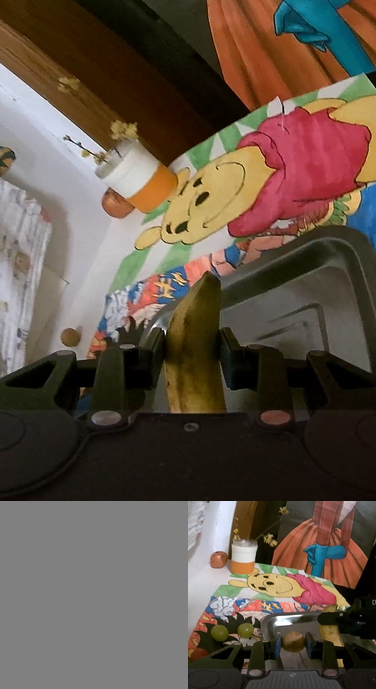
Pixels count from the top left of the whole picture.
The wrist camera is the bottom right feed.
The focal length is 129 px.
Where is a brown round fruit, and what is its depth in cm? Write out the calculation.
Pixel: (293, 641)
Endpoints: (292, 652), (293, 631)
Span in the image = sqrt((293 - 292)^2 + (652 - 631)^2) = 21 px
Actual span: about 2.1 cm
Depth = focal length * actual span / span in the image = 129 * 2.1 / 21 = 12.9 cm
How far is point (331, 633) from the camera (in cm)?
17.4
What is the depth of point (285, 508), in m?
0.252
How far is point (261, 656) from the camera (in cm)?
7.8
